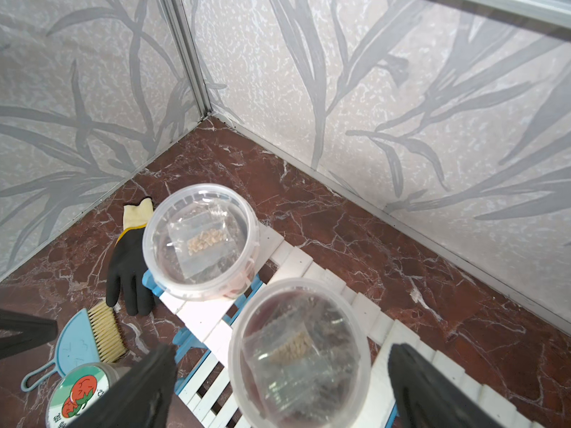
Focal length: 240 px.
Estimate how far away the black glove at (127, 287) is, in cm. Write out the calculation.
Physical size ~ 15.4 cm
Endpoints: (121, 236), (131, 315)
Size in pixels = sqrt((131 - 121)**2 + (315 - 236)**2) = 80 px
Depth = focal length * physical size / size in pixels = 240 * 15.4 / 80 = 46.2 cm
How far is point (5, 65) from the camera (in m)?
0.40
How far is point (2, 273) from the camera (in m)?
0.54
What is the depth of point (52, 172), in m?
0.53
